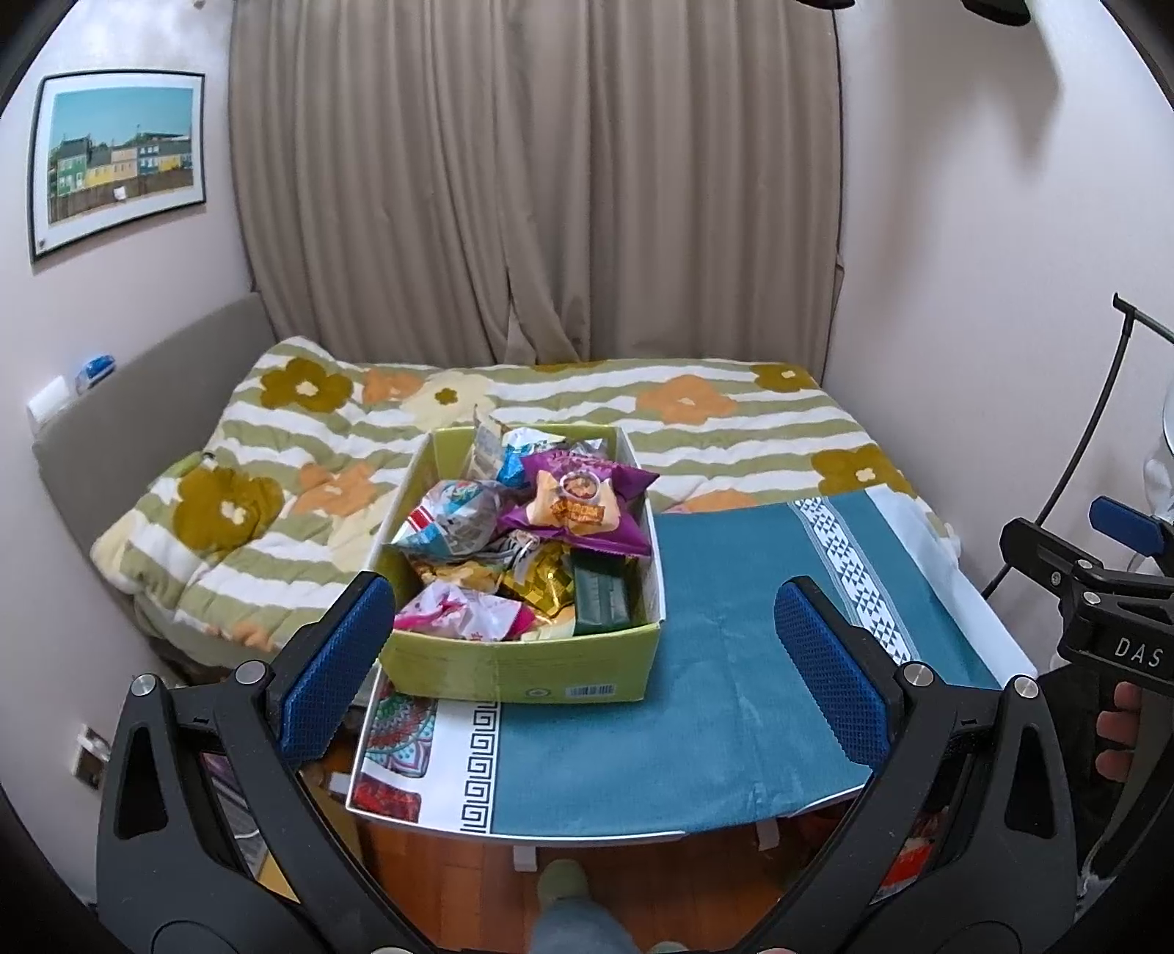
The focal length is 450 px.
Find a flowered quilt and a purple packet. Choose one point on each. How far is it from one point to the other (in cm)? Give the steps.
Flowered quilt: pixel (242, 544), depth ≈ 81.7 cm
Purple packet: pixel (580, 494), depth ≈ 42.6 cm
Offset in the image plane ≈ 81.7 cm
Depth offset = 81.7 − 42.6 = 39.1 cm
Straight-line distance = √(offset in the image plane² + depth offset²) = √(81.7² + 39.1²) = 90.6 cm
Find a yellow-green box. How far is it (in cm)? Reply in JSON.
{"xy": [605, 667], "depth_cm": 37.0}
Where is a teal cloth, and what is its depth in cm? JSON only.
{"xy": [727, 740], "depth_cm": 36.1}
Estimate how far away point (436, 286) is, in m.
1.447
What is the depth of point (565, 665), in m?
0.364
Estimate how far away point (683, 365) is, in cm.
160.0
